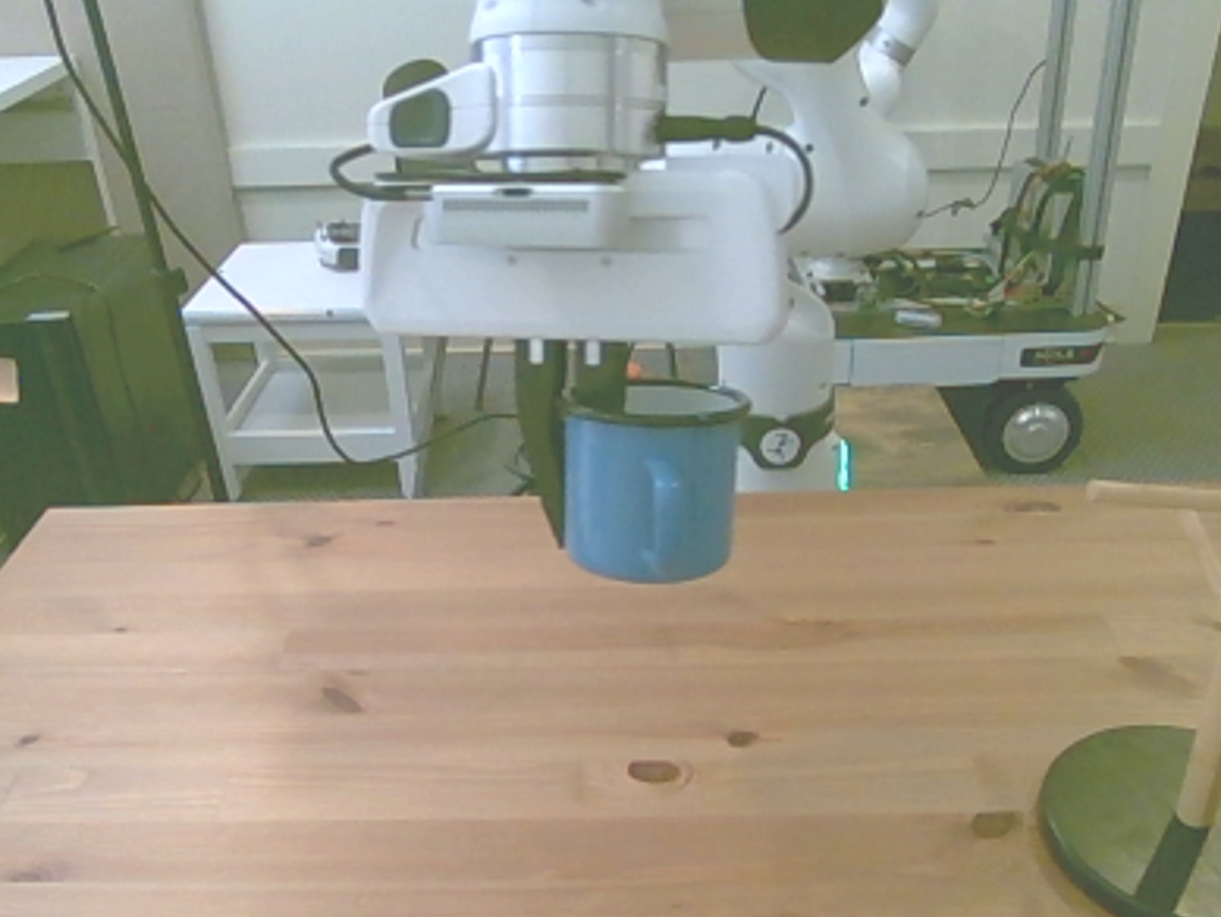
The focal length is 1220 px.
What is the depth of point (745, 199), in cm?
51.4
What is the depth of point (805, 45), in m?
0.562
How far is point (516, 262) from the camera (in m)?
0.550
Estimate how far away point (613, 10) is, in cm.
49.8
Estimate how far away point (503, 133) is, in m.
0.513
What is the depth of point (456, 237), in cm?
55.5
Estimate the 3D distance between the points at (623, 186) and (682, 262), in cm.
4.1
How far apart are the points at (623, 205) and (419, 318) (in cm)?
11.1
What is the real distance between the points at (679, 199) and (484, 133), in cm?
8.7
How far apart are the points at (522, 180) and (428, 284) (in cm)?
6.9
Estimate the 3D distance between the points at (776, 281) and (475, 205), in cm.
14.0
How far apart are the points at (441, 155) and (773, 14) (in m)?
0.164
